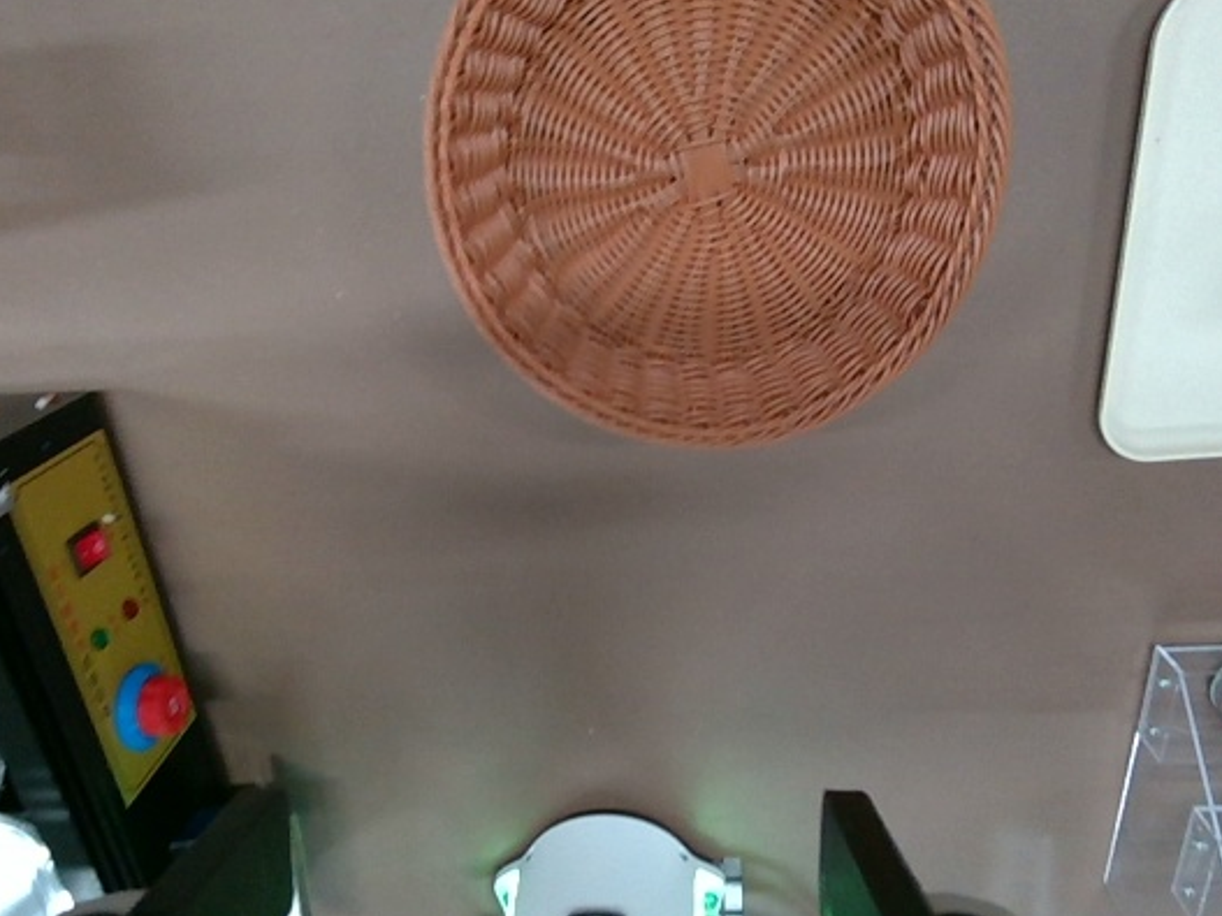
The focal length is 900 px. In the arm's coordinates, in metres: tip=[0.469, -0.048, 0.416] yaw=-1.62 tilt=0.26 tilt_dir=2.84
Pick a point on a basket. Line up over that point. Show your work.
Basket: pixel (719, 161)
Where the gripper would land: (650, 327)
Error right in the picture ≈ 0.039 m
Error up in the picture ≈ 0.092 m
Picture right, in the arm's axes = (cos(yaw), sin(yaw)) = (cos(-1.62), sin(-1.62)) = (-0.049, -0.999)
Picture up, in the arm's axes = (-sin(yaw), cos(yaw)) = (0.999, -0.049)
Move = error right · picture right + error up · picture up = 0.039 · (-0.049, -0.999) + 0.092 · (0.999, -0.049) = (0.090, -0.043) m
New position = tip + move = (0.469, -0.048) + (0.090, -0.043) = (0.559, -0.091) m
Distance to move = √(0.090² + (-0.043)²) = 0.100 m
Lined up before moving (within 0.02 m)? 0.100 ≥ 0.02, so no
